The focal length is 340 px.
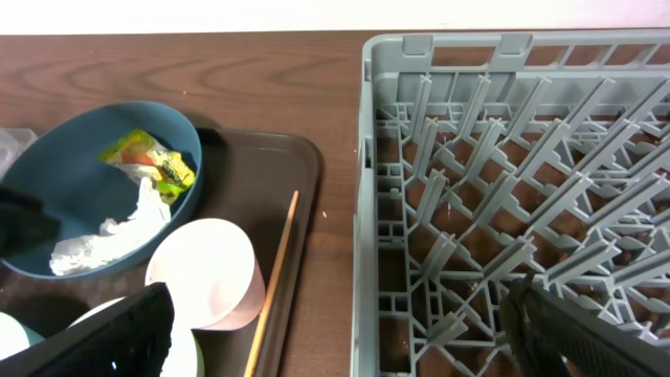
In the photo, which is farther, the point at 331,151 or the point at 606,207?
the point at 331,151

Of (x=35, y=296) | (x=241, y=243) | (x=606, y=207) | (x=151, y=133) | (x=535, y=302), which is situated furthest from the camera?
(x=151, y=133)

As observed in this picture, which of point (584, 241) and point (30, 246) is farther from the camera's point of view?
point (584, 241)

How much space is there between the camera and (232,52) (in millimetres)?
493

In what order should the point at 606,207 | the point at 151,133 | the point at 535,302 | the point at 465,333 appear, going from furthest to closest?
1. the point at 151,133
2. the point at 606,207
3. the point at 465,333
4. the point at 535,302

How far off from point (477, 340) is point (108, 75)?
0.56m

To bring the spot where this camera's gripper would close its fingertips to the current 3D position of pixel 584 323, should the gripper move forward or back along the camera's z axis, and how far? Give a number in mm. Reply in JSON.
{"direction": "back", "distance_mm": 28}

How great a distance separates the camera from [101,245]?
0.981 ft

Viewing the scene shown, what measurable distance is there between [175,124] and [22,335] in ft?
0.73

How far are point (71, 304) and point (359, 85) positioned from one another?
390 millimetres

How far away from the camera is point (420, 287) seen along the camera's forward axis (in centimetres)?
28.8

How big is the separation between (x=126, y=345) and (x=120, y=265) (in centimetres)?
25.9

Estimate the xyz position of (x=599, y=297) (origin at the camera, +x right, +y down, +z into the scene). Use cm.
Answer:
(22.1, 9.2, 27.7)

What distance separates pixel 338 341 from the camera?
283 mm

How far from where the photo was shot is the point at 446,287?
0.29 m

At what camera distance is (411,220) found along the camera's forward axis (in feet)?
1.06

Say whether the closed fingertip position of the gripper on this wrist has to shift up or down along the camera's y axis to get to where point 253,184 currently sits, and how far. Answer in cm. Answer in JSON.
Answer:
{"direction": "up", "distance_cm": 3.7}

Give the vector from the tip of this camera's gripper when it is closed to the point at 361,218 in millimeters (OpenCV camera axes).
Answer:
(21, -13, 139)

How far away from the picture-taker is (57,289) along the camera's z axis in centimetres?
31.8

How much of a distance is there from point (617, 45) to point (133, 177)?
19.98 inches

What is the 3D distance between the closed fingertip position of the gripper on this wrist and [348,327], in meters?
0.21

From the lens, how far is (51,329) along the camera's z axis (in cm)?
30.0

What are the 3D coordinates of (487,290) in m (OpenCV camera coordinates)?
(0.129, 0.086, 0.281)

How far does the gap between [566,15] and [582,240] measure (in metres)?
0.34

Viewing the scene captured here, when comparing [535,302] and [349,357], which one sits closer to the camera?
[535,302]

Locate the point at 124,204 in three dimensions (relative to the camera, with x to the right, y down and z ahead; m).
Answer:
(-0.223, 0.019, 0.362)

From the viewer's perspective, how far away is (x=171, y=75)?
0.47m
